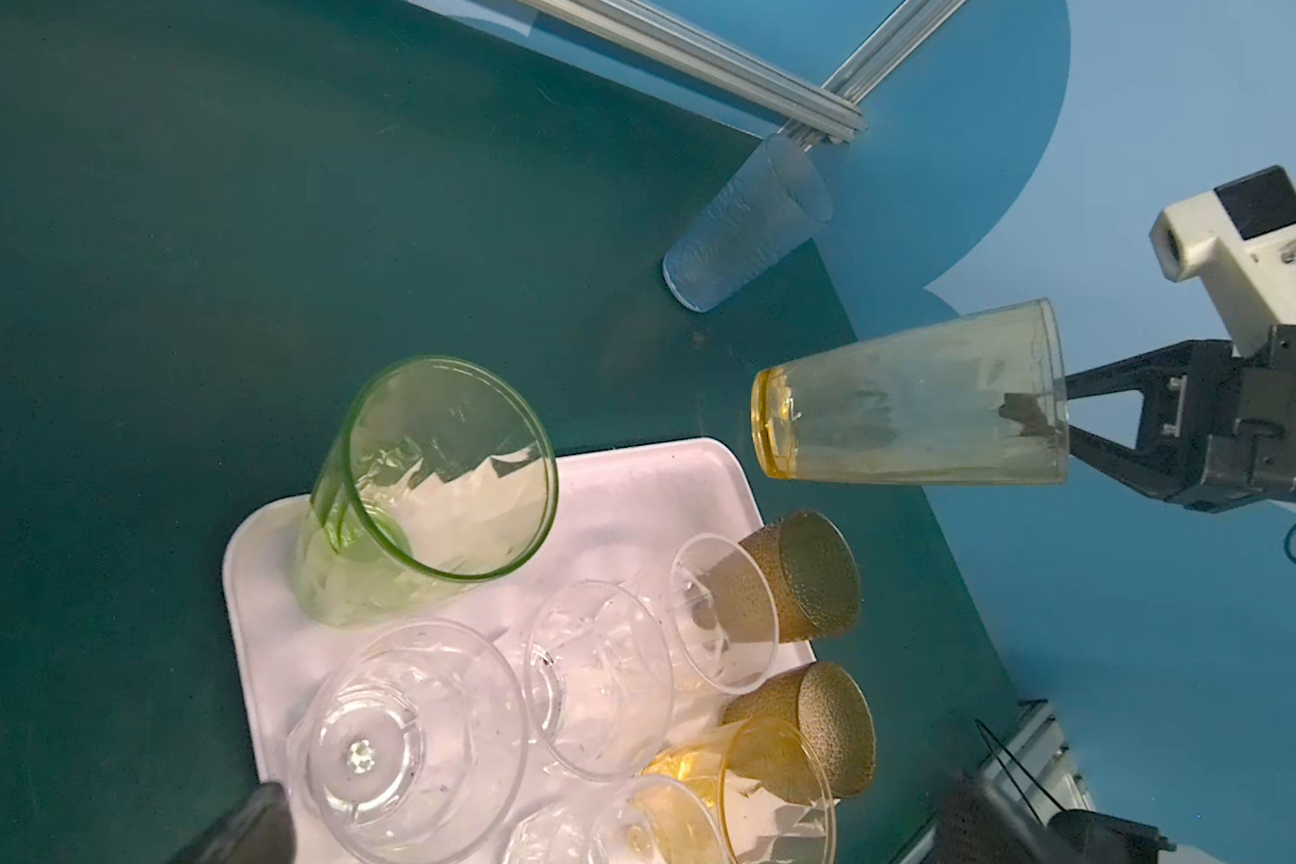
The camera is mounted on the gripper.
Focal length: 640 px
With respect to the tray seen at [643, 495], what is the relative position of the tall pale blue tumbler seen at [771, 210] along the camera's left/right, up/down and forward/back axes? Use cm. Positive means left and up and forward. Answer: -10.3, 20.7, 3.8
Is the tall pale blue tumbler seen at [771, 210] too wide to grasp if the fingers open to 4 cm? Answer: yes
